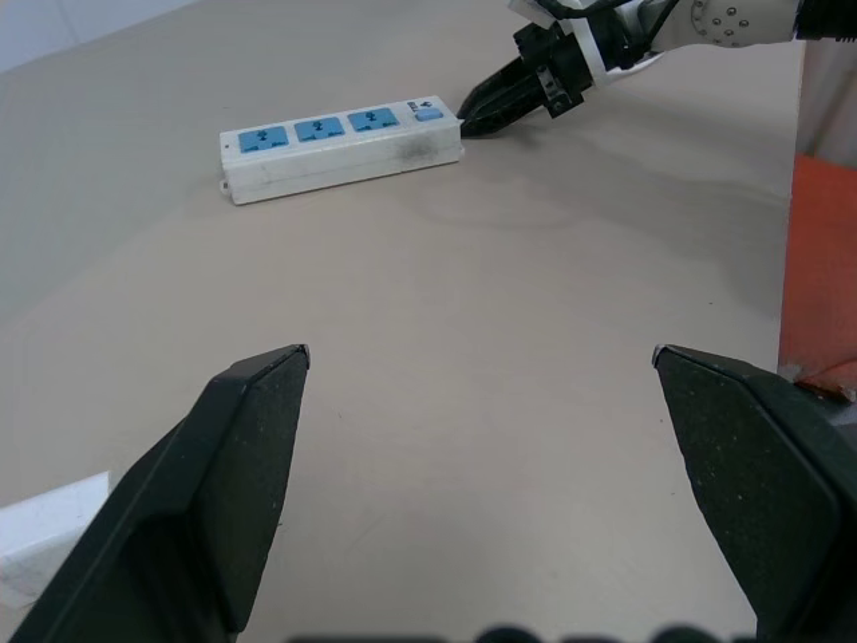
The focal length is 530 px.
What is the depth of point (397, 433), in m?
0.237
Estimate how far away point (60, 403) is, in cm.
24.9
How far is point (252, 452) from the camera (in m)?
0.074
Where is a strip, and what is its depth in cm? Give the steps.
Position in the image: (342, 141)
Edge pixels: (222, 170), (459, 127)
Size in the image = sqrt((459 - 222)^2 + (170 - 127)^2) = 241 px
Physical size: about 16.8 cm
Depth = focal length * physical size / size in the image = 530 * 16.8 / 241 = 36.9 cm
